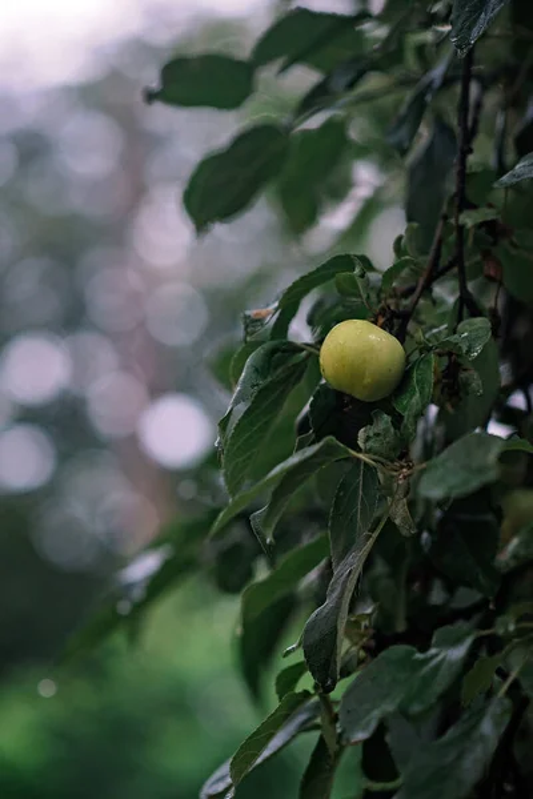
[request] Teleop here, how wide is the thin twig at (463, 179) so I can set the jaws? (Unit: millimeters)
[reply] 5 mm
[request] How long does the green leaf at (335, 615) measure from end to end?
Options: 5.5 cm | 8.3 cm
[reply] 8.3 cm
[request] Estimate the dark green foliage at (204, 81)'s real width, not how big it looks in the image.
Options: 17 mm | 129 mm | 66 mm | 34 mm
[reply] 34 mm
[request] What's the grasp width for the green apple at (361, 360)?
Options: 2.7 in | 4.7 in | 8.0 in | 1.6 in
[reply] 1.6 in
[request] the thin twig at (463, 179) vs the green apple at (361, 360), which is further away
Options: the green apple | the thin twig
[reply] the thin twig
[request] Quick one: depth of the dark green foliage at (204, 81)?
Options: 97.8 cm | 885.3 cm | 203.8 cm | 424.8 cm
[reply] 97.8 cm
